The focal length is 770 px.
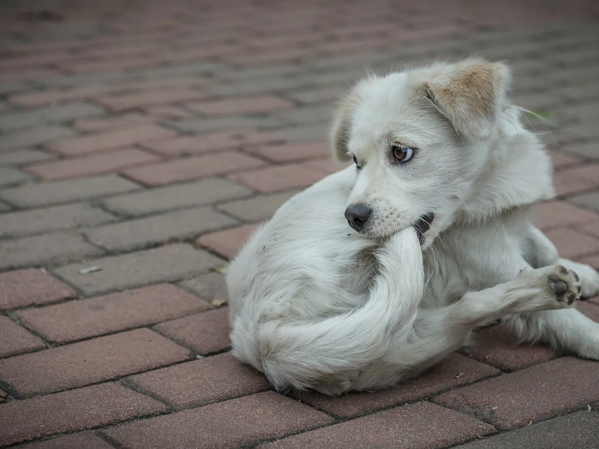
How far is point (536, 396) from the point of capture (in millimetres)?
2347

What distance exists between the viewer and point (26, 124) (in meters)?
4.86

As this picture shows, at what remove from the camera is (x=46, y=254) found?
330 cm

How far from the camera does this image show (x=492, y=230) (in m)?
2.70

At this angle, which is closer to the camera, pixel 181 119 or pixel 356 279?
pixel 356 279

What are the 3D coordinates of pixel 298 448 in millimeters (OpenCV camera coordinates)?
(-2, 595, 2053)

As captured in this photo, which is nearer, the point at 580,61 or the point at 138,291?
the point at 138,291

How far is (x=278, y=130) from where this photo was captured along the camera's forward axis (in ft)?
16.0

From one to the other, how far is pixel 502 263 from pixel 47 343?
1.57 m

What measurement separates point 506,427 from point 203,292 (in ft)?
4.42

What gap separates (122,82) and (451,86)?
3.71 metres

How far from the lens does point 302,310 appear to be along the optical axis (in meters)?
2.36

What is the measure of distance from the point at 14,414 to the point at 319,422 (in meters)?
0.86

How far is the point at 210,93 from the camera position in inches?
218

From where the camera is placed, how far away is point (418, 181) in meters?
2.59

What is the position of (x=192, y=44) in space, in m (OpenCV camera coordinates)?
(-0.94, -1.57, 6.79)

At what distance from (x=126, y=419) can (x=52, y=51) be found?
16.6ft

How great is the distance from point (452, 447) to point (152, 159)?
2.80 m

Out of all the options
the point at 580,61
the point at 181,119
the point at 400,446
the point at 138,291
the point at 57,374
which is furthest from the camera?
the point at 580,61

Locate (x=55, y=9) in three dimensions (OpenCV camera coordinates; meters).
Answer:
(-2.54, -2.24, 8.10)

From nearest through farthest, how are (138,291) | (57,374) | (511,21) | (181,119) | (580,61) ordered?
1. (57,374)
2. (138,291)
3. (181,119)
4. (580,61)
5. (511,21)

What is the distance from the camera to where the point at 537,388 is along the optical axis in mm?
2398

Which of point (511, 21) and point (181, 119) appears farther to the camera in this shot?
point (511, 21)
